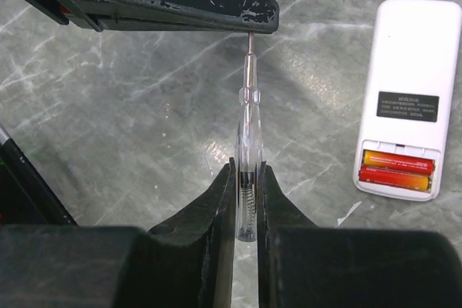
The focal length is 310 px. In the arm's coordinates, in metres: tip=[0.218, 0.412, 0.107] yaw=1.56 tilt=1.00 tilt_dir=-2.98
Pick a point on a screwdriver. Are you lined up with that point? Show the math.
Screwdriver: at (249, 142)
Where the gripper would land, going straight down: (248, 171)
Gap right in the image ≈ 0.001 m
Gap up in the image ≈ 0.013 m
Image right, in the arm's axes = (cos(yaw), sin(yaw)) = (cos(1.56), sin(1.56)) = (0.011, 1.000)
Image up, in the arm's axes = (-sin(yaw), cos(yaw)) = (-1.000, 0.011)
Move = gap right * image right + gap up * image up = 0.001 * (0.011, 1.000) + 0.013 * (-1.000, 0.011) = (-0.013, 0.001) m
Goal = tip + move = (0.218, 0.412) + (-0.013, 0.001) = (0.205, 0.413) m
Length of the move = sqrt((-0.013)^2 + 0.001^2) = 0.013 m
Lined up (within 0.02 m)? 0.013 < 0.02, so yes
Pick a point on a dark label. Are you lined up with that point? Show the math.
Dark label: at (395, 105)
Where the gripper would land, going straight down: (248, 171)
Gap right in the image ≈ 0.078 m
Gap up in the image ≈ 0.042 m
Image right, in the arm's axes = (cos(yaw), sin(yaw)) = (cos(1.56), sin(1.56)) = (0.011, 1.000)
Image up, in the arm's axes = (-sin(yaw), cos(yaw)) = (-1.000, 0.011)
Move = gap right * image right + gap up * image up = 0.078 * (0.011, 1.000) + 0.042 * (-1.000, 0.011) = (-0.041, 0.078) m
Goal = tip + move = (0.218, 0.412) + (-0.041, 0.078) = (0.177, 0.490) m
Length of the move = sqrt((-0.041)^2 + 0.078^2) = 0.088 m
Lined up (within 0.02 m)? 0.088 >= 0.02, so no
